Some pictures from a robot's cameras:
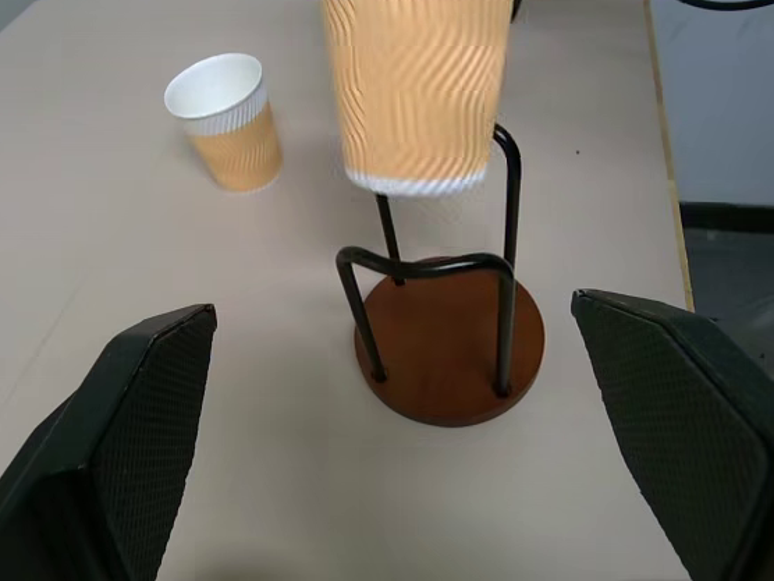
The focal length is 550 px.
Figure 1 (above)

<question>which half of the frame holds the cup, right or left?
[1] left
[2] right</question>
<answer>[1] left</answer>
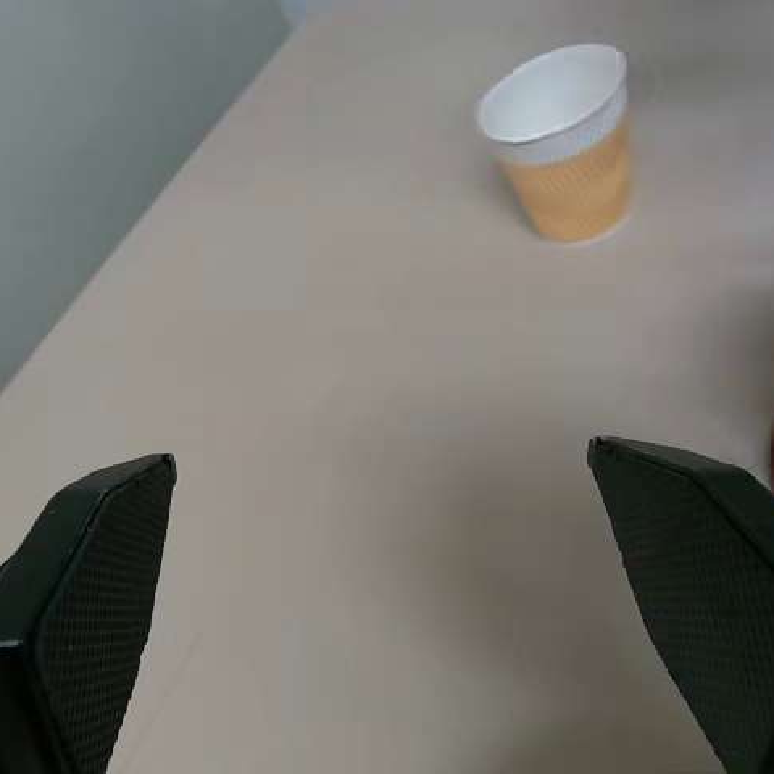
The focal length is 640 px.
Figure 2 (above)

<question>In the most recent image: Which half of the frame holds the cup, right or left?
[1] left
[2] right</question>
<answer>[2] right</answer>
